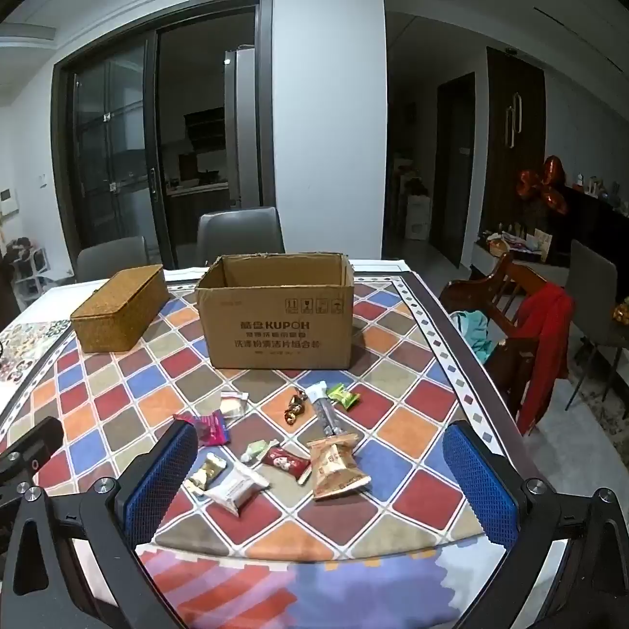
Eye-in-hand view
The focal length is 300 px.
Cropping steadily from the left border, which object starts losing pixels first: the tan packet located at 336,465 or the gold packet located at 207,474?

The gold packet

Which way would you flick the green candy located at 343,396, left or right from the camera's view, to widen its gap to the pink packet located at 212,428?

Right

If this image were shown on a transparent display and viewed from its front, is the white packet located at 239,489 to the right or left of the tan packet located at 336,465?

Left

